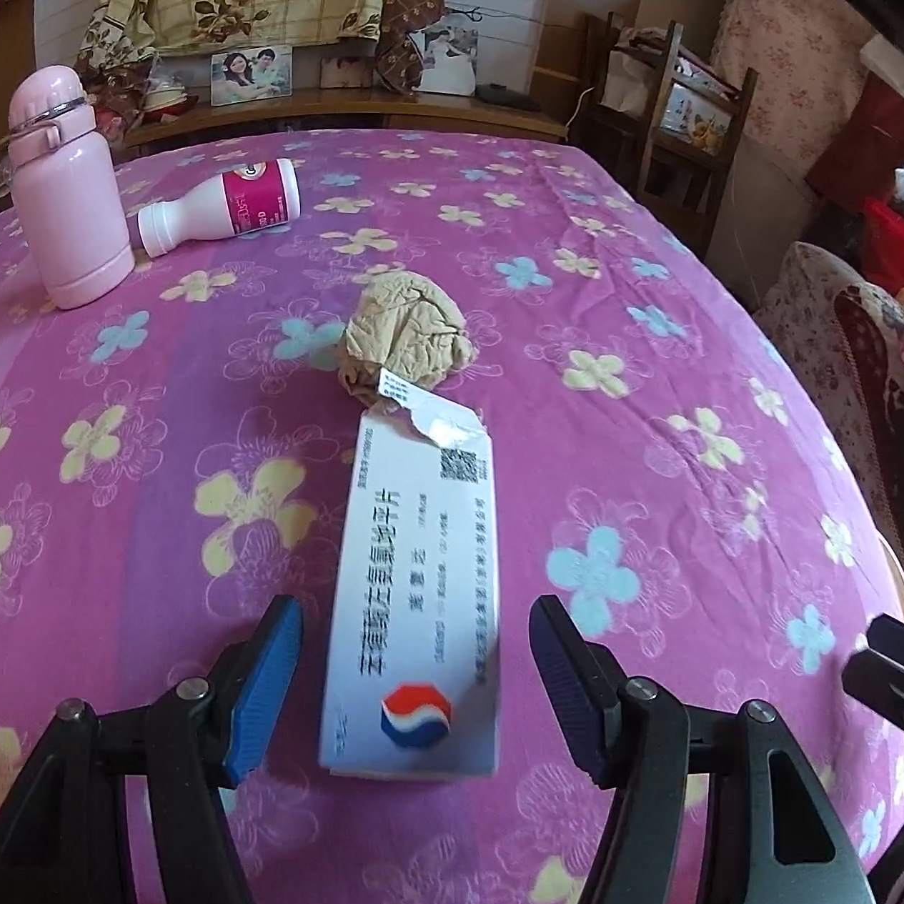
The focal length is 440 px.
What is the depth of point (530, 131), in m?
0.947
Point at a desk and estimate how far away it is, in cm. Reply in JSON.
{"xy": [664, 444], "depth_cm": 18.3}
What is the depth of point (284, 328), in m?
0.198
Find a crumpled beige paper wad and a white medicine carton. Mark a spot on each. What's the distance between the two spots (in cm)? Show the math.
Crumpled beige paper wad: at (407, 333), depth: about 14.8 cm
White medicine carton: at (414, 608), depth: about 11.5 cm
Difference in the image plane: about 8.7 cm
Depth difference = 14.8 - 11.5 = 3.3 cm
Total distance = sqrt(difference in the image plane^2 + depth difference^2) = sqrt(8.7^2 + 3.3^2) = 9.3 cm
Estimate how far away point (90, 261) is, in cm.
18.6
